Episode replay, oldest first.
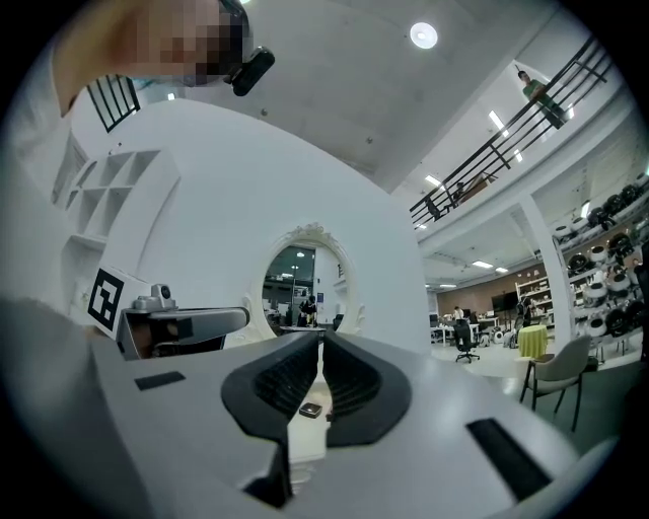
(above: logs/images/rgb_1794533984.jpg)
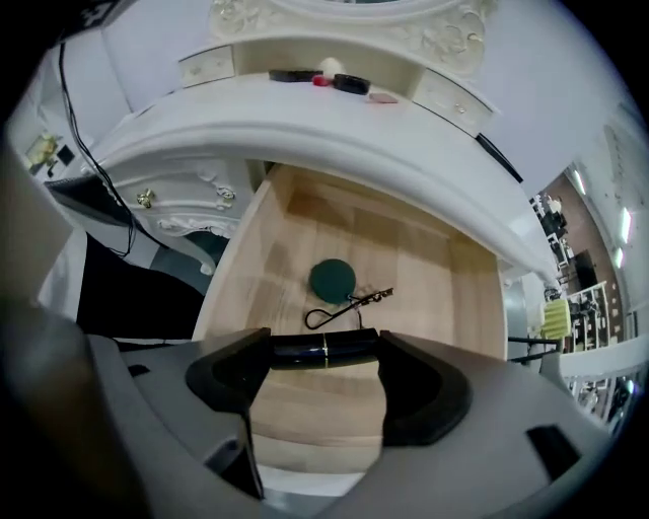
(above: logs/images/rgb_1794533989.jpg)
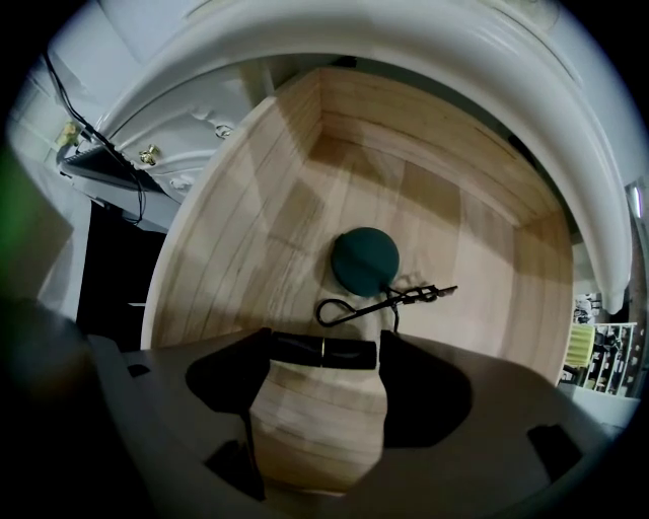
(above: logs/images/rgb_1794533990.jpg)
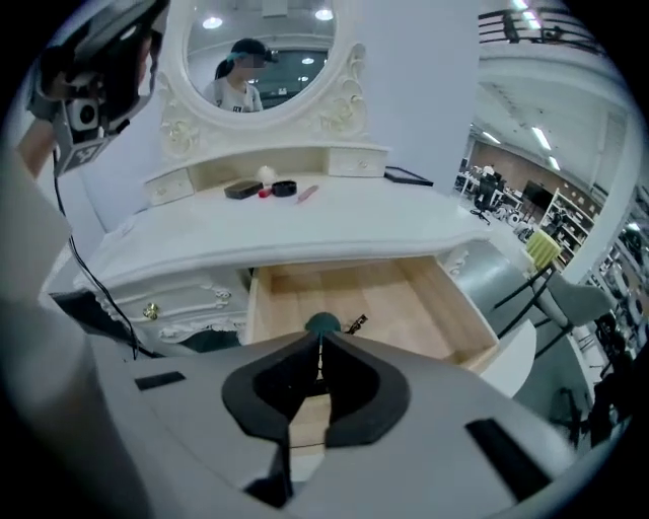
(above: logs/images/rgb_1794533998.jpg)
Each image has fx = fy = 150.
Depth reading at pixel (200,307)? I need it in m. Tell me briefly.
Looks like 0.23 m.
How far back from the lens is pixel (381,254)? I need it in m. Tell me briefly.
Somewhere near 0.18 m.
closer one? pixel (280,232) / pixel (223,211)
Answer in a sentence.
I'd say pixel (280,232).
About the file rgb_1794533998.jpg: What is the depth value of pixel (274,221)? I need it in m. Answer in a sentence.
That's 0.21 m.
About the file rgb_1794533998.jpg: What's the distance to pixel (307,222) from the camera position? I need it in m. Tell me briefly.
0.21 m or so.
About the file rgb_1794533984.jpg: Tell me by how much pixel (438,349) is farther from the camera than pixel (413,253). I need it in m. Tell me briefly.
by 2.48 m
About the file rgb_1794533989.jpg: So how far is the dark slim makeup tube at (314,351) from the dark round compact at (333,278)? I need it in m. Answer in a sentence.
That's roughly 0.11 m.
